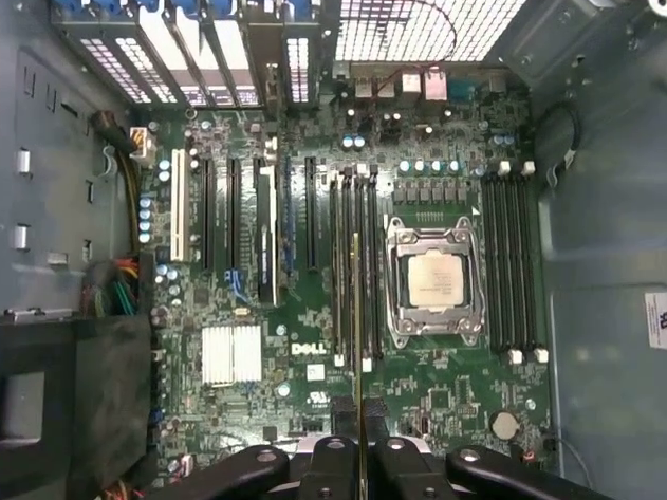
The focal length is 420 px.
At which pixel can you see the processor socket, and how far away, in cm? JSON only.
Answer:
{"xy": [433, 283], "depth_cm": 32.6}

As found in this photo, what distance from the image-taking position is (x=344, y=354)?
0.323 meters

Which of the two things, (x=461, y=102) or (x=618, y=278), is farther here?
(x=461, y=102)

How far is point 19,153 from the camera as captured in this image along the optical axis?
205mm

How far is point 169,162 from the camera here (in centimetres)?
32.7

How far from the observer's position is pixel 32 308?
8.27 inches

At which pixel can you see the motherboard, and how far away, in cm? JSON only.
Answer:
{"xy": [260, 421], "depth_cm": 31.6}

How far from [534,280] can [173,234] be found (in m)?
0.286

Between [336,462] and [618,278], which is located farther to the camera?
[618,278]

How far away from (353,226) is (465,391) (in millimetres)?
157

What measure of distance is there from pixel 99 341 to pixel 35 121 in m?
0.122

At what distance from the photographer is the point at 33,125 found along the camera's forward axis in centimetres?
21.5

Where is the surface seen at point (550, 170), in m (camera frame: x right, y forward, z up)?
(0.171, 0.328, 0.062)

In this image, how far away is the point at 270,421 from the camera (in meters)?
0.317

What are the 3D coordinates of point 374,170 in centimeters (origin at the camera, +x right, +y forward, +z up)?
(3.2, 32.3, 6.1)

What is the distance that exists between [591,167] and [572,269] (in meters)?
0.073

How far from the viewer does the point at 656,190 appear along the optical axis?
22.3cm

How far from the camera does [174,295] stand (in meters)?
0.323

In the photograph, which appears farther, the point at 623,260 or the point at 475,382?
the point at 475,382
